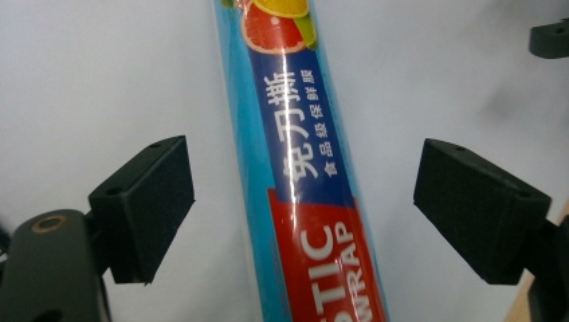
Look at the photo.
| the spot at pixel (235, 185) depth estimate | 0.175 m |
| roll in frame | yes |
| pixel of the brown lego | not found |
